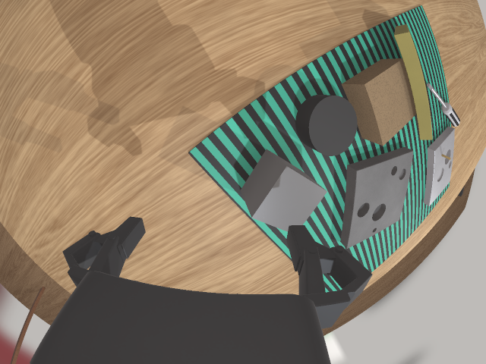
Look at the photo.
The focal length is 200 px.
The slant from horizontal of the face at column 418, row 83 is 61°.
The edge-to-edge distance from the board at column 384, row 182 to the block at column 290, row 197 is 5.8 cm.
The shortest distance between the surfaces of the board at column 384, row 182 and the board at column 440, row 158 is 8.2 cm.
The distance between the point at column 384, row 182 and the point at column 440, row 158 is 18.0 cm.
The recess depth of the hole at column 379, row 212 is 1.0 cm.
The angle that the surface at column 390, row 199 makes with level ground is 0°.
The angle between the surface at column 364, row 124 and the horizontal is 90°.
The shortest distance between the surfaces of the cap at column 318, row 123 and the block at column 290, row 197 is 2.3 cm.
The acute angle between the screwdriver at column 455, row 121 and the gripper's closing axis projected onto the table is 11°.
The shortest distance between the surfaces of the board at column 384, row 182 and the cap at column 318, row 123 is 3.7 cm.
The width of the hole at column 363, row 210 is 2.1 cm.
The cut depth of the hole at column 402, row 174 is 0.4 cm.
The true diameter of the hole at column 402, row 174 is 1.6 cm.
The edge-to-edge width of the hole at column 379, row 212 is 2.8 cm.
